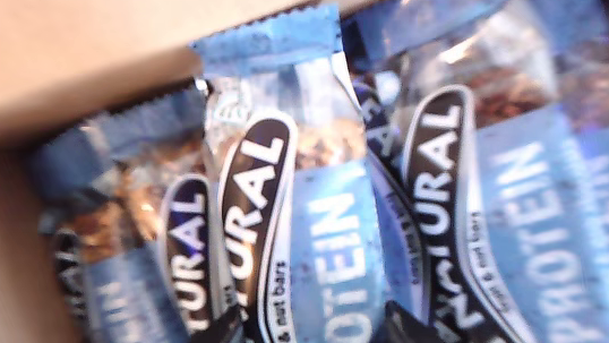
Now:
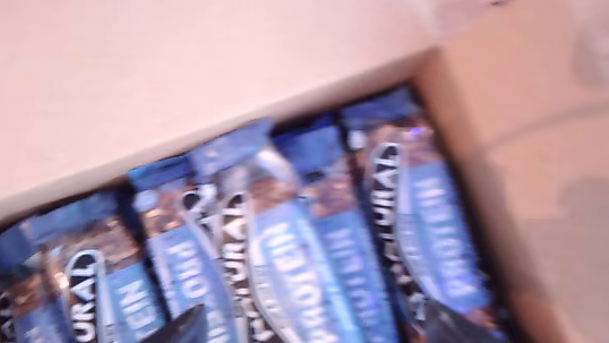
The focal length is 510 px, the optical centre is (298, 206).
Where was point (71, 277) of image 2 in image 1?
[171, 214]
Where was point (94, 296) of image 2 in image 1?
[204, 244]
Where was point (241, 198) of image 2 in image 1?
[455, 98]
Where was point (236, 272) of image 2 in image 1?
[435, 221]
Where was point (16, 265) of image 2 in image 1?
[78, 187]
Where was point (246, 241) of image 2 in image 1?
[455, 172]
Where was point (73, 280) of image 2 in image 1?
[173, 217]
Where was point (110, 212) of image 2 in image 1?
hidden
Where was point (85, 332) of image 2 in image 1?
[192, 296]
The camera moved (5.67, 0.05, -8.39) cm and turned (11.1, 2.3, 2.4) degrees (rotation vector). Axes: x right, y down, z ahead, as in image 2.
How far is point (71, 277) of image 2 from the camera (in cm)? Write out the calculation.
Match in image 1: (171, 214)
Lens distortion: small
Corrected for the turn = (171, 214) rotated by (-11.1, -2.3, -2.4) degrees = (148, 321)
Disparity in x = 148 - 71 = 77 px
Pixels from centre = 148 - 298 = -150 px
Depth = (focal length * move right - pixels from centre * move ahead) / disparity = (510 * 5.67 - (-150) * (-8.39)) / 77 = (2891.7 - 1258.5) / 77 = 1633.2 / 77 = 21.2 cm
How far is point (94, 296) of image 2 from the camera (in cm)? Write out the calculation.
Match in image 1: (204, 244)
Lens distortion: small
Corrected for the turn = (204, 244) rotated by (-11.1, -2.3, -2.4) degrees = (183, 351)
Disparity in x = 183 - 94 = 89 px
Pixels from centre = 183 - 298 = -115 px
Depth = (focal length * move right - pixels from centre * move ahead) / disparity = (510 * 5.67 - (-115) * (-8.39)) / 89 = (2891.7 - 964.85) / 89 = 1926.85 / 89 = 21.6 cm
